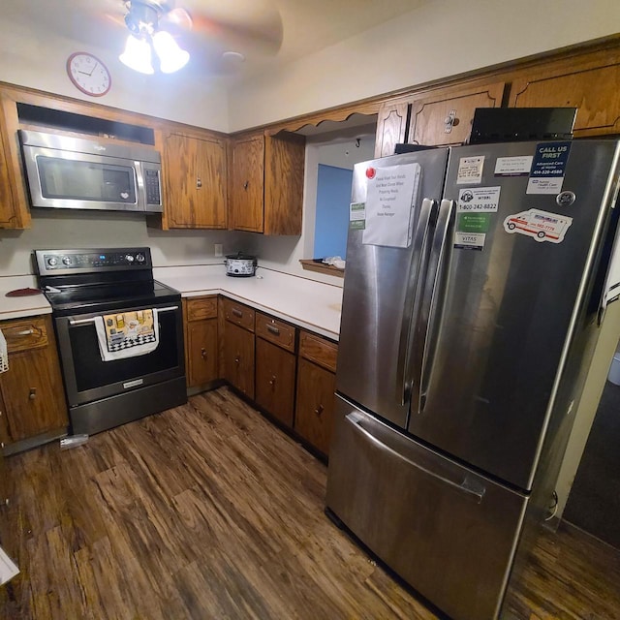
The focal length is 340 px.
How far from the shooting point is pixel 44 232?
7.76 feet

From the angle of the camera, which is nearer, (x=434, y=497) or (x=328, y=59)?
(x=434, y=497)

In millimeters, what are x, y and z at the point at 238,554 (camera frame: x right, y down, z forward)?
(-324, 1113, 1544)

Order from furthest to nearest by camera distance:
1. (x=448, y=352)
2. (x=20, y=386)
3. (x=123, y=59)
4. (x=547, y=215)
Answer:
(x=20, y=386), (x=123, y=59), (x=448, y=352), (x=547, y=215)

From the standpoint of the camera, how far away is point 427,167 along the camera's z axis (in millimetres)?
1107

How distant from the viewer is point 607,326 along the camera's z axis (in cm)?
150

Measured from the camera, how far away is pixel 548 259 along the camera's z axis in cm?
91

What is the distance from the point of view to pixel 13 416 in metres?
1.97

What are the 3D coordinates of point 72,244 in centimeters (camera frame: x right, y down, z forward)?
(-175, -48, 249)

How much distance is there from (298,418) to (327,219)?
2.04 m

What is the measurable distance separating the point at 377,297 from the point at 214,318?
5.73 ft

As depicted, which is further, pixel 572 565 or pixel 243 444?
pixel 243 444

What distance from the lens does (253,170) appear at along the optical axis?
270 cm

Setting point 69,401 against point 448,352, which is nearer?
point 448,352

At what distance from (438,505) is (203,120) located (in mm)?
2997

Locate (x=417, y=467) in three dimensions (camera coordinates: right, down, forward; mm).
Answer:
(398, 585, 1261)

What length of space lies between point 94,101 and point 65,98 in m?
0.16

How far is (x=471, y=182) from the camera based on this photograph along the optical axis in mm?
1020

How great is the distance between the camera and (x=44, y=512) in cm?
168

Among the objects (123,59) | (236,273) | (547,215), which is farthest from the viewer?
(236,273)

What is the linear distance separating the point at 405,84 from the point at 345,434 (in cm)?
169

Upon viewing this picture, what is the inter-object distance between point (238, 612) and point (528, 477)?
1191 millimetres

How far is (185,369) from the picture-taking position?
263 cm
